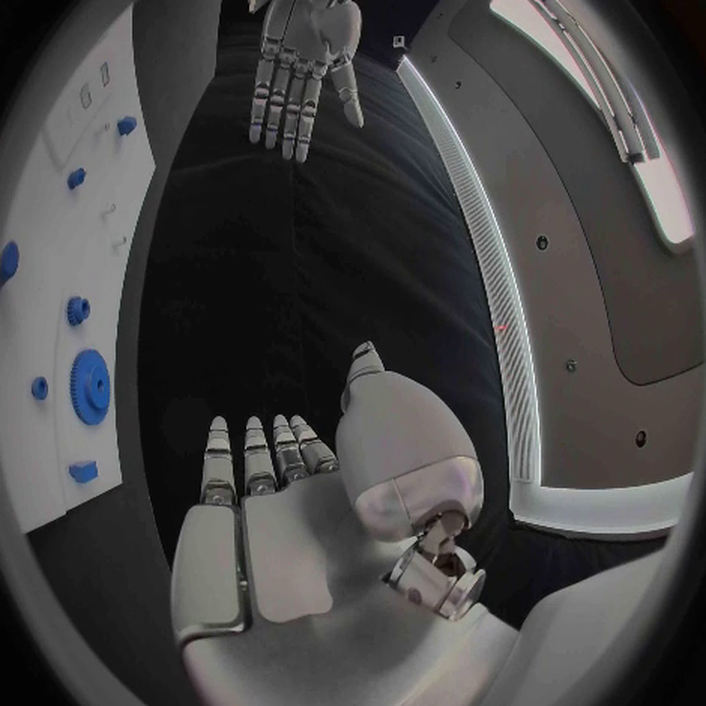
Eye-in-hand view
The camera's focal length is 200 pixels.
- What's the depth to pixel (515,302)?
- about 108.0 centimetres
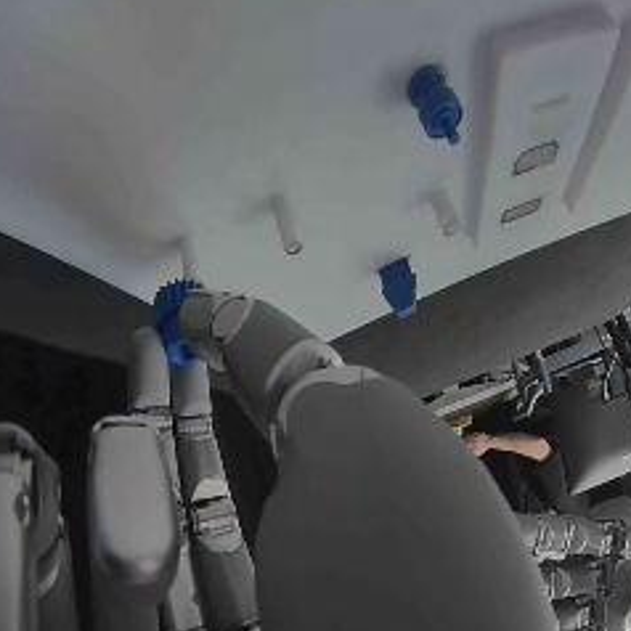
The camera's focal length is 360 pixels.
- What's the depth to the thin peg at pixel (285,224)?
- about 13.4 centimetres
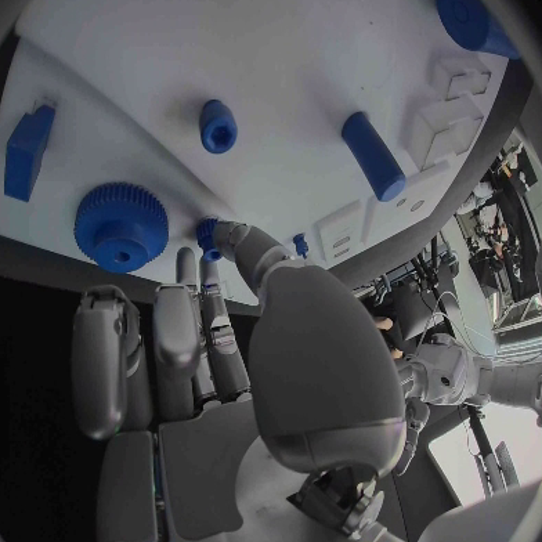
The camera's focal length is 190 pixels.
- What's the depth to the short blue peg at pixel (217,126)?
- about 5.4 centimetres
